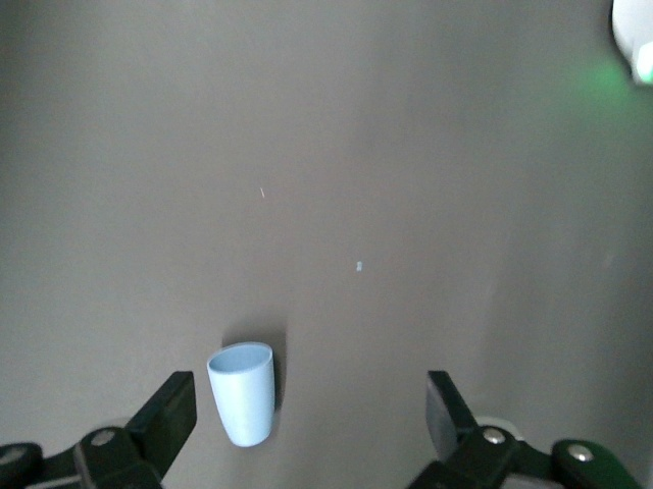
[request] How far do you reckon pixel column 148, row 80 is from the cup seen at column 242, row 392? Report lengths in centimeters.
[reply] About 39.4 cm apart.
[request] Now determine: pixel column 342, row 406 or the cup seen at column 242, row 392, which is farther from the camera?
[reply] Pixel column 342, row 406, I'd say.
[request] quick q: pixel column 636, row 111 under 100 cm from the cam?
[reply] Yes
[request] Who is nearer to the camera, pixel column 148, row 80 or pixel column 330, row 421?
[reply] It looks like pixel column 148, row 80 is nearer.
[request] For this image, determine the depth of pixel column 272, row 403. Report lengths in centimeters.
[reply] 52.0 cm, roughly.
